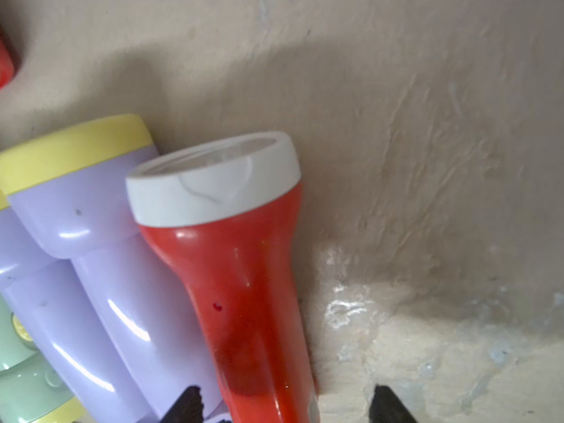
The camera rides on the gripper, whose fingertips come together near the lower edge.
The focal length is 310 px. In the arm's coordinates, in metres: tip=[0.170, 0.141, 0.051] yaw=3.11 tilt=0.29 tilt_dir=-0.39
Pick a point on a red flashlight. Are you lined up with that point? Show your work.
Red flashlight: pixel (215, 196)
Spot straight below the gripper: (298, 383)
Error right in the image ~ -0.016 m
Error up in the image ~ 0.063 m
Image right, in the arm's axes = (cos(yaw), sin(yaw)) = (cos(3.11), sin(3.11)) = (-1.000, 0.032)
Image up, in the arm's axes = (-sin(yaw), cos(yaw)) = (-0.032, -1.000)
Move = error right * image right + error up * image up = -0.016 * (-1.000, 0.032) + 0.063 * (-0.032, -1.000) = (0.014, -0.064) m
Target = tip + move = (0.170, 0.141) + (0.014, -0.064) = (0.184, 0.077) m
Distance to move = sqrt(0.014**2 + (-0.064)**2) = 0.066 m
Lined up (within 0.02 m)? 0.066 >= 0.02, so no
